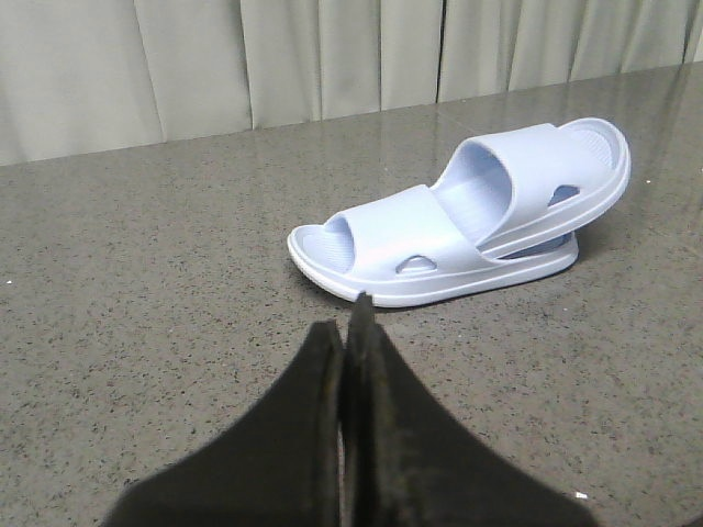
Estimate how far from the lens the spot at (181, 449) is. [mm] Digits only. 298
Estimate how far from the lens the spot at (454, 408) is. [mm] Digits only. 316
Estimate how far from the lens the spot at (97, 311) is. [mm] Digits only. 404
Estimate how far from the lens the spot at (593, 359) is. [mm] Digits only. 348
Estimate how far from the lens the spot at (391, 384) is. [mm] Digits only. 91
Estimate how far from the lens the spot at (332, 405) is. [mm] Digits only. 92
